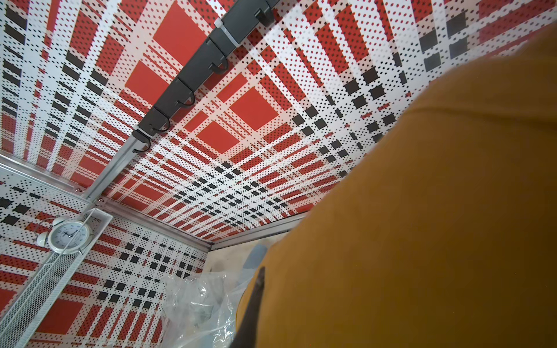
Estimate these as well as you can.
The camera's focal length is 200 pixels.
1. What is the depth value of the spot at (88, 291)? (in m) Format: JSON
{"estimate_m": 0.586}
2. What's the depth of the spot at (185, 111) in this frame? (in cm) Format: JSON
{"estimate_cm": 38.7}
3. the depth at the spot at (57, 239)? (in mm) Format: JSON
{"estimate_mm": 509}
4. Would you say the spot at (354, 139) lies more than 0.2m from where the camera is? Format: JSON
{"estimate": true}
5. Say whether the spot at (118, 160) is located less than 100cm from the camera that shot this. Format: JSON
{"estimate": true}
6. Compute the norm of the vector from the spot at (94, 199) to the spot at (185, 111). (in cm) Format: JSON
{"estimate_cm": 50.2}
